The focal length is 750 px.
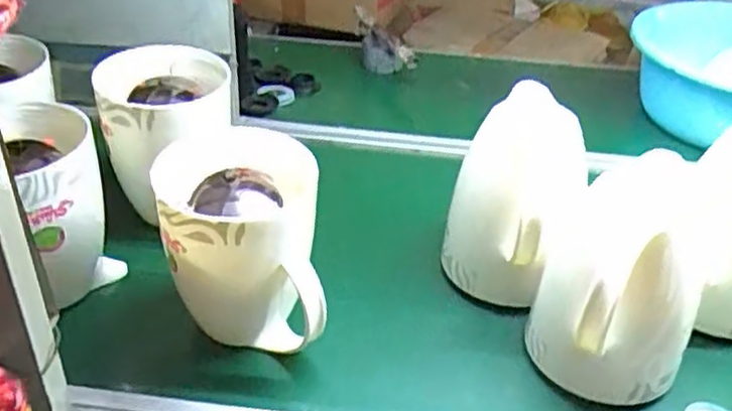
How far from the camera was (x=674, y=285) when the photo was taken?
67.2cm

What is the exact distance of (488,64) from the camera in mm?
1165

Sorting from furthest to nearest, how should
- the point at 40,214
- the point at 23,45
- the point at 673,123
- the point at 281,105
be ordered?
the point at 673,123, the point at 281,105, the point at 23,45, the point at 40,214

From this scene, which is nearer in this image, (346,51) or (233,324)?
(233,324)

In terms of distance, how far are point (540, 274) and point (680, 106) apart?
0.539 metres

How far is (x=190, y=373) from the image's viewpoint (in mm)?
715

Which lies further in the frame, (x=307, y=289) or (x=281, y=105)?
(x=281, y=105)

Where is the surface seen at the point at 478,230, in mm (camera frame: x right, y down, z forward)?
(114, 25, 757)

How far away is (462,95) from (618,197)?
481mm

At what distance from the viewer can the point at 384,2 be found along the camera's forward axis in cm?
138.0

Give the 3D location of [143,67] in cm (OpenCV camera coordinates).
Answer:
(-21.9, -13.6, 73.9)

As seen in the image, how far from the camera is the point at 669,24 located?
1.208m

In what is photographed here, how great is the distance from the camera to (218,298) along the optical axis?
0.682 m

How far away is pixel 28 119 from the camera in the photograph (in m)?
0.664

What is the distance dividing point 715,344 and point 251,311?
1.573 ft

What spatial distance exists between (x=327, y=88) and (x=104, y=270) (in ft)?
1.413

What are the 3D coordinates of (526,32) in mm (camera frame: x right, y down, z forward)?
(325, -350, 1514)

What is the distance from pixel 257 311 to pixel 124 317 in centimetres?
15.6

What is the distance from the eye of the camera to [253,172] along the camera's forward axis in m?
0.662

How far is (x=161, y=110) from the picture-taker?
0.685 m

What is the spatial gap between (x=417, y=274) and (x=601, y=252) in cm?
20.3

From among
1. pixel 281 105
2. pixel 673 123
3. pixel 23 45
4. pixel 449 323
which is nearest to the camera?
pixel 23 45

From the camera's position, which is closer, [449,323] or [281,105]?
[449,323]
